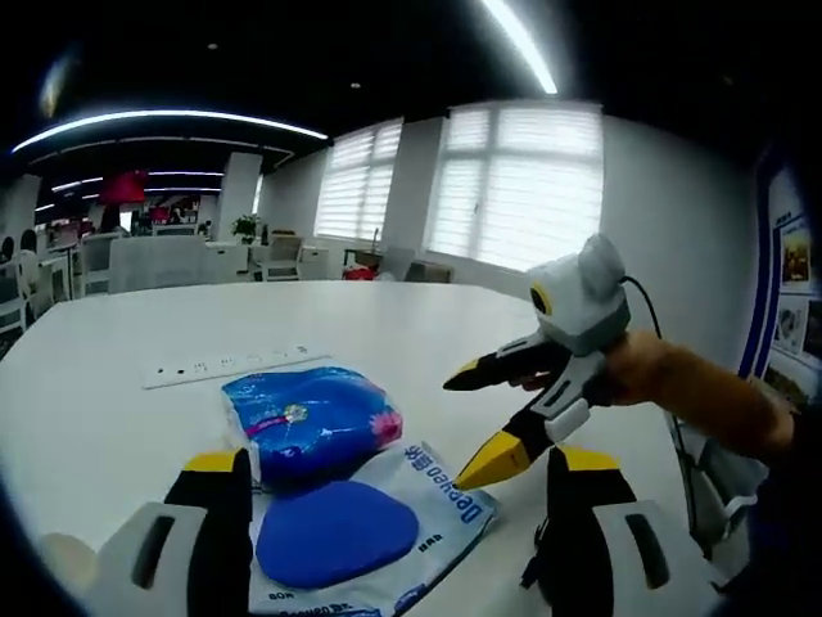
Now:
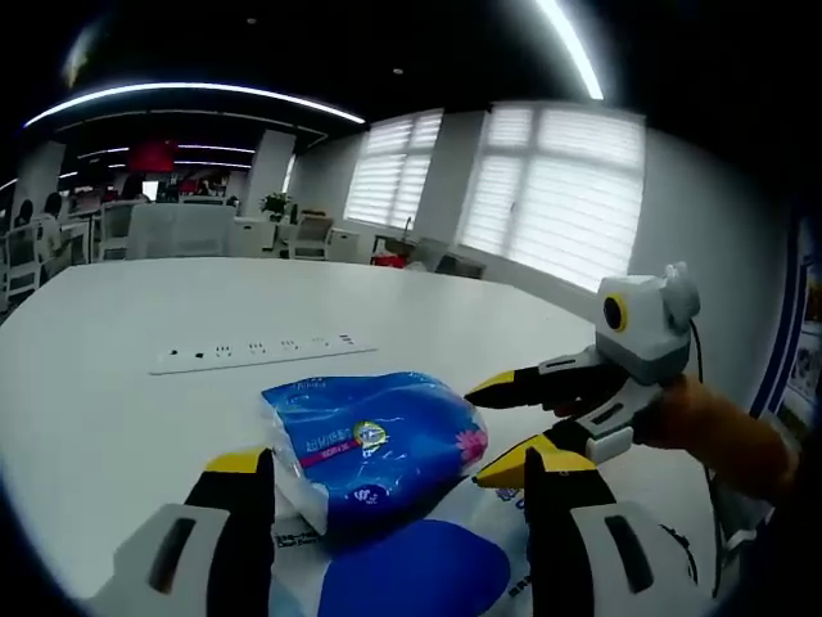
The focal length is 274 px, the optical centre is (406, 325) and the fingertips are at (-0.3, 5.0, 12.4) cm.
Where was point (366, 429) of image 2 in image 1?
[293, 409]
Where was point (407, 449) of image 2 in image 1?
[326, 424]
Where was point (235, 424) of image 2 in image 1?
[206, 421]
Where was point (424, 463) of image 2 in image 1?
[337, 434]
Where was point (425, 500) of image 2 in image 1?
[339, 462]
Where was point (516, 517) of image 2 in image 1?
[428, 485]
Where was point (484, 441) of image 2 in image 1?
[399, 421]
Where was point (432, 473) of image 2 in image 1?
[344, 442]
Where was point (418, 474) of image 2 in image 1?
[329, 441]
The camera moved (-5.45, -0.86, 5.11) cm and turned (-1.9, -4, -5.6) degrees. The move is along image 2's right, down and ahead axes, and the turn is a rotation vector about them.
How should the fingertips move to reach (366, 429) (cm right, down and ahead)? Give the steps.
Same point in image 1: (293, 409)
Lens distortion: too large to triangulate
Estimated depth ~ 14.4 cm
Right of the camera ~ -2.3 cm
Down from the camera ~ 5.8 cm
Offset = (right, down, depth) - fingertips = (-2.3, 5.8, 14.4) - (-0.3, 5.0, 12.4) = (-2.0, 0.8, 2.0) cm
Is that point where the fingertips would close? no
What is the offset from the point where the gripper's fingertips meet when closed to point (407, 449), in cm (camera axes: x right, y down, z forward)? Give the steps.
Same point in image 1: (326, 424)
Lens distortion: too large to triangulate
Estimated depth ~ 14.4 cm
Right of the camera ~ 0.1 cm
Down from the camera ~ 7.0 cm
Offset = (right, down, depth) - fingertips = (0.1, 7.0, 14.4) - (-0.3, 5.0, 12.4) = (0.4, 2.0, 2.0) cm
Is that point where the fingertips would close? no
